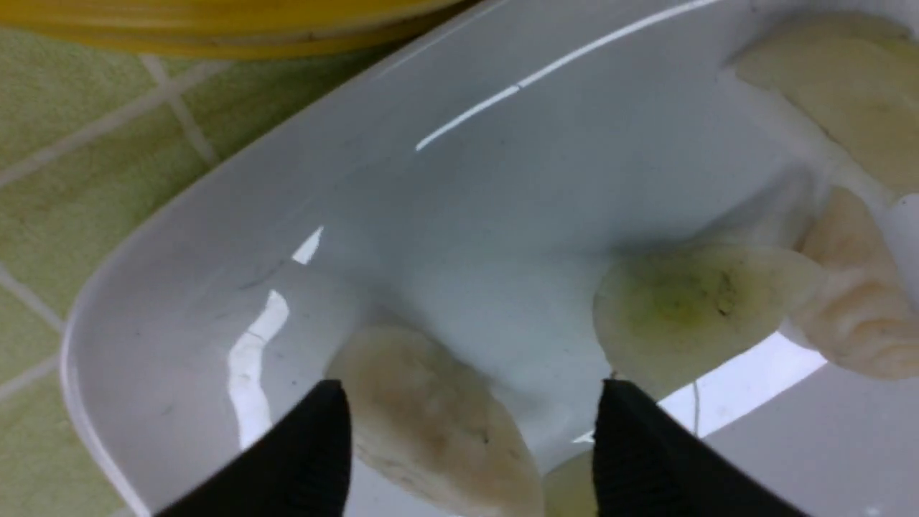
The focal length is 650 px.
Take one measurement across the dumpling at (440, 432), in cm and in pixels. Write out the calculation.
Real size ≈ 3.1 cm
Edge pixels: (400, 485), (482, 379)
Size in pixels = √((482 - 400)² + (485 - 379)²) = 134 px
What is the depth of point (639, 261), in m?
0.151
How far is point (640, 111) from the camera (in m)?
0.141
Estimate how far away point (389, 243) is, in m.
0.142
